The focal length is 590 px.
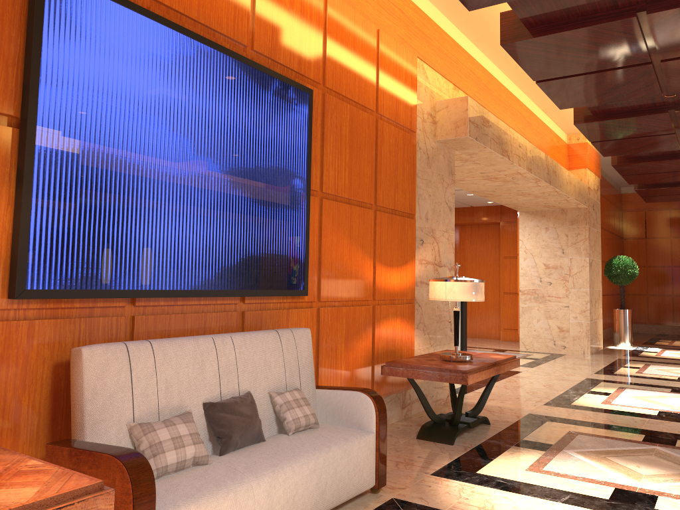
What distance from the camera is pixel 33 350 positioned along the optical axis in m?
2.49

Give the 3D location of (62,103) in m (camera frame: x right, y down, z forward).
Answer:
(-1.22, -0.56, 2.58)

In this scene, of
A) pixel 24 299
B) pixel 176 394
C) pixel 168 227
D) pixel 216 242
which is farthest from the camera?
pixel 216 242

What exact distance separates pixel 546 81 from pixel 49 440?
531cm

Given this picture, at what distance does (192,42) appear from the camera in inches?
127

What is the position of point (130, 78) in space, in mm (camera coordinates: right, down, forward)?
(-1027, -752, 2885)

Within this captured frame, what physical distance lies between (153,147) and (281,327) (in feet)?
4.89

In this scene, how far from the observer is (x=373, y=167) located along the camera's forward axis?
4967 mm

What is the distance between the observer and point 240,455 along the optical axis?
278 cm

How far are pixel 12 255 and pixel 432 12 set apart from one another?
506 cm

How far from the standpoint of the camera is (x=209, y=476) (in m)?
2.49

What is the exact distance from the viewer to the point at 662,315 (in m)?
16.3

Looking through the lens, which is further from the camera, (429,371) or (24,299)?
(429,371)

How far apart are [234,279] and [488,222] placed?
10899mm

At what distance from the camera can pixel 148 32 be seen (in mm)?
2984

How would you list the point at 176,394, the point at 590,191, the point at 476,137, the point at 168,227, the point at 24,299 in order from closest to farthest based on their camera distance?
the point at 24,299 → the point at 176,394 → the point at 168,227 → the point at 476,137 → the point at 590,191

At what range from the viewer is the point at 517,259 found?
13.1m

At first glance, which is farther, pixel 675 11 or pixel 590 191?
pixel 590 191

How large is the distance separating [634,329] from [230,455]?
16597 millimetres

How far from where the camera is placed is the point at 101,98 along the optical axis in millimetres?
2746

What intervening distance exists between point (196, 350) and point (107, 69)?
4.65 feet

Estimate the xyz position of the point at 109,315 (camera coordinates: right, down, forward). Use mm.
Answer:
(-1110, 405, 2829)

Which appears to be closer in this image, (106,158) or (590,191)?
(106,158)
